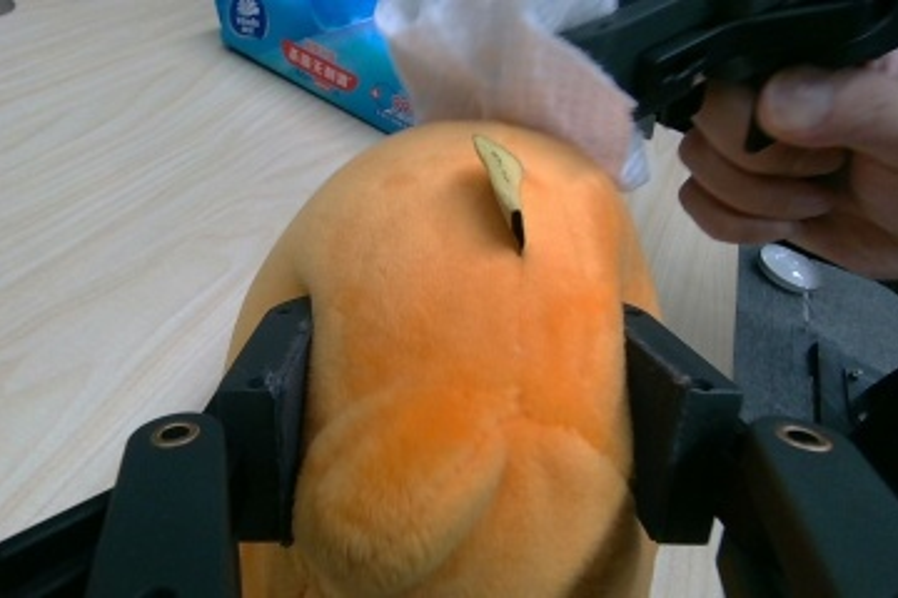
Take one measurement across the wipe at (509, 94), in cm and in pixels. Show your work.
True span ~ 4.8 cm
Edge pixels: (410, 94), (627, 94)
Apparent span = 627 - 410 = 217 px
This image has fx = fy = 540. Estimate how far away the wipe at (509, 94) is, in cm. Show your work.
Depth = focal length * true span / apparent span = 540 * 4.8 / 217 = 11.9 cm
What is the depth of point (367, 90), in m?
0.33
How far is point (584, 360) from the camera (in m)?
0.08
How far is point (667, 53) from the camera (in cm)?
11.0
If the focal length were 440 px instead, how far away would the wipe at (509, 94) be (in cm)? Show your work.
Depth = focal length * true span / apparent span = 440 * 4.8 / 217 = 9.7 cm
